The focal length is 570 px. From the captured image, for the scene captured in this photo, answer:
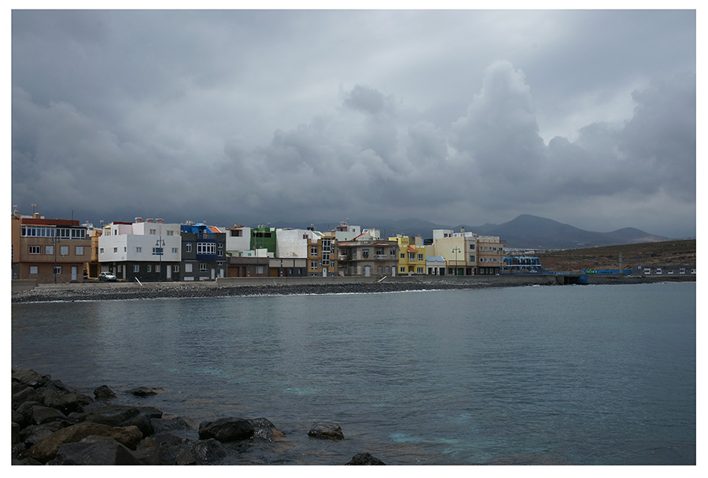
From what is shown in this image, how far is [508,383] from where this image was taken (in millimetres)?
20109

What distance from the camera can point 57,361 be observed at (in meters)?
24.2

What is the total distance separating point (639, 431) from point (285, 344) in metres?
19.1

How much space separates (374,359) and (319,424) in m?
10.7

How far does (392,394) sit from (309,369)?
5.53 metres

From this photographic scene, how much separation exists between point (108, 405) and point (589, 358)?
20.5 metres

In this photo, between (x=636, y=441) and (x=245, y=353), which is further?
(x=245, y=353)

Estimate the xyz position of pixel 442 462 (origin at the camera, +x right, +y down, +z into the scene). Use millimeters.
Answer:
(1899, 4794, 12195)

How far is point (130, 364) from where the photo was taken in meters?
23.7

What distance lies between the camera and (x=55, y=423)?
496 inches

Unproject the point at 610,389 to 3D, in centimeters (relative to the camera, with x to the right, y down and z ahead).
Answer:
(882, 518, 1958)

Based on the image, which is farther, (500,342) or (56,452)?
(500,342)

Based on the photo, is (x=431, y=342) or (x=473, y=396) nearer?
(x=473, y=396)

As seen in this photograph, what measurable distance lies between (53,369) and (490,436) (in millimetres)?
17345

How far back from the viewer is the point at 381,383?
19953 millimetres

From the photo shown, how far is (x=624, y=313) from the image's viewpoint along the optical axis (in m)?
53.2

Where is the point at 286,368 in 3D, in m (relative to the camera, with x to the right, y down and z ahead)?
(-2.75, 5.28, 23.25)

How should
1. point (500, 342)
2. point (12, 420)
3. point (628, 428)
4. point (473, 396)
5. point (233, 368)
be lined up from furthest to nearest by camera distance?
point (500, 342) → point (233, 368) → point (473, 396) → point (628, 428) → point (12, 420)

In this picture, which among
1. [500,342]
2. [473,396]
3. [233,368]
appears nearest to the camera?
[473,396]

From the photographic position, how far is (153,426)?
13547mm

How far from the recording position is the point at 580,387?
1986 cm

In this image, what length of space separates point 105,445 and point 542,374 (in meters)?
16.9

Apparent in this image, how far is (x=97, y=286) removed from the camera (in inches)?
2810
